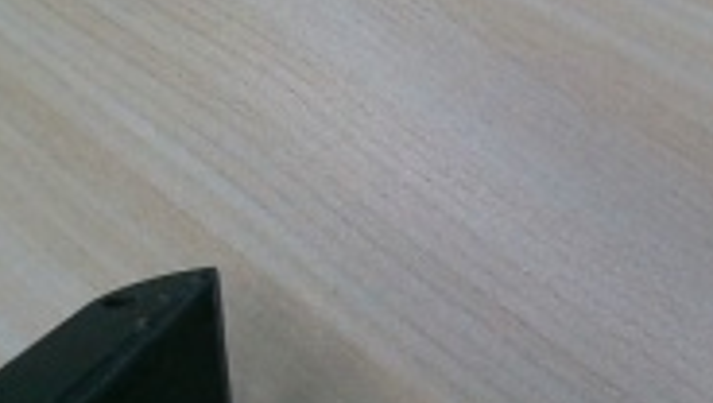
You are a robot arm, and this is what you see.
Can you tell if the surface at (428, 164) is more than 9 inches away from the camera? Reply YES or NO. NO
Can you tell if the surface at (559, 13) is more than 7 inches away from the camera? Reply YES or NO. NO
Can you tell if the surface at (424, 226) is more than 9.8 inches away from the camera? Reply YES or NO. NO
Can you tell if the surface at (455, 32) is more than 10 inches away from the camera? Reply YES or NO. NO
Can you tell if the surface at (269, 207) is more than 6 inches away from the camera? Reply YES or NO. NO
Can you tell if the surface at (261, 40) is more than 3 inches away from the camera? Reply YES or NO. YES
